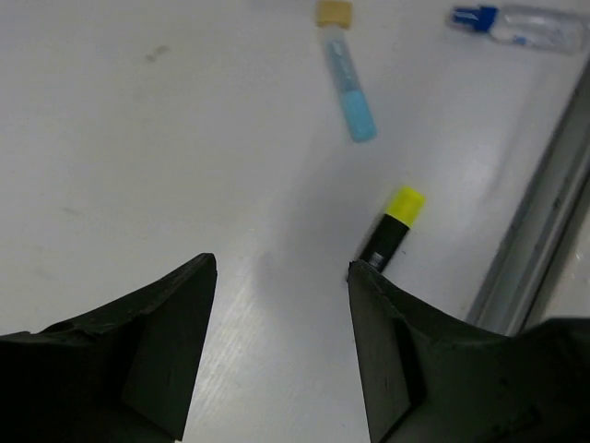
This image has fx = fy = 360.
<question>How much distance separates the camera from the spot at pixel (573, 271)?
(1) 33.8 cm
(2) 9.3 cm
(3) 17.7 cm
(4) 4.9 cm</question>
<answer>1</answer>
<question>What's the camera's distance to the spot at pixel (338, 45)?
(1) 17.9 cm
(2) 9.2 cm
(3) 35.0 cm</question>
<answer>3</answer>
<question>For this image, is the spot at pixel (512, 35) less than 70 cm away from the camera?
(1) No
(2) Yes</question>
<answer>2</answer>
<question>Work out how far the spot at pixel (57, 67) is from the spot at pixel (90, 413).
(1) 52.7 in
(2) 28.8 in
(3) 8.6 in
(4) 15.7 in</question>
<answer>4</answer>
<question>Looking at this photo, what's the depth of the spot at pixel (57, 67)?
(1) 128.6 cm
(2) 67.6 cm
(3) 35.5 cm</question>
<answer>3</answer>
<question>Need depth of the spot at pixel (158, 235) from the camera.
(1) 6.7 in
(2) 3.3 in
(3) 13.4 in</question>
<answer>3</answer>
